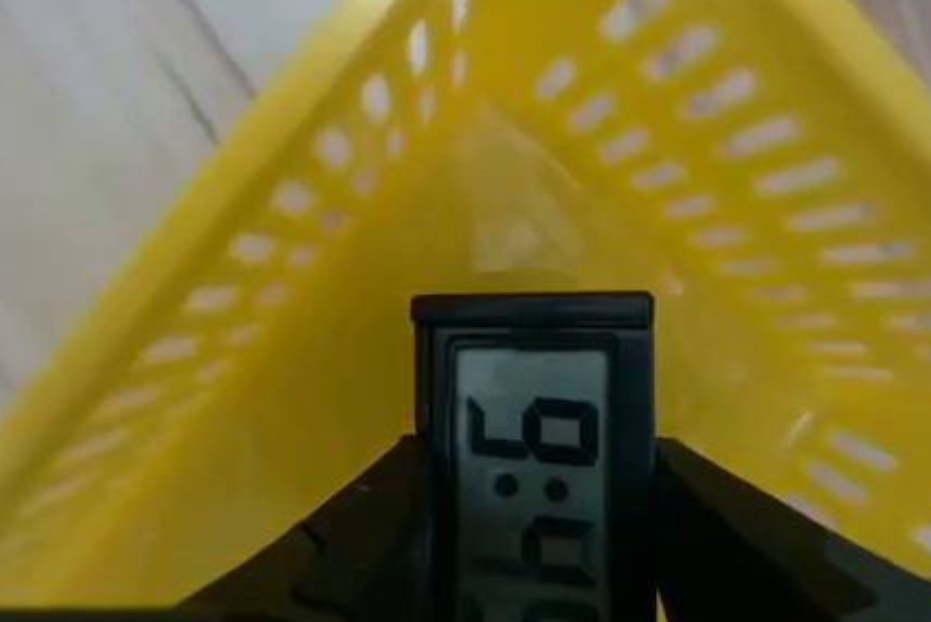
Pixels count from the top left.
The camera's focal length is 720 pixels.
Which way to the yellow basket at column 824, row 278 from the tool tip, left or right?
right
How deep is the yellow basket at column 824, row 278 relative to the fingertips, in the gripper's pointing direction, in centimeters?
~0.7 centimeters
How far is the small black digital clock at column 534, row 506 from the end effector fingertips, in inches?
~0.6 inches
